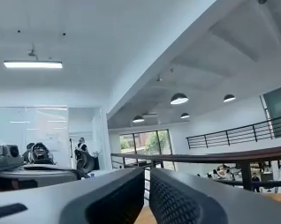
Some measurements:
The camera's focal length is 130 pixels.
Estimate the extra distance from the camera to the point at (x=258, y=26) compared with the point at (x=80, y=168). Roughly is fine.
1.6 m
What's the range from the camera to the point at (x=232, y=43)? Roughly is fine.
3.5 m
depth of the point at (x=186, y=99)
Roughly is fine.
3.6 m
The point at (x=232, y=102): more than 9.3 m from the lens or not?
No
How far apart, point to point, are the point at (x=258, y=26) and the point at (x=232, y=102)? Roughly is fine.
3.8 m
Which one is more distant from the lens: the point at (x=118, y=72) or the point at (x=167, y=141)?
The point at (x=167, y=141)
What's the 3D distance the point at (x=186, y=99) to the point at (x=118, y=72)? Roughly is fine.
2.0 m
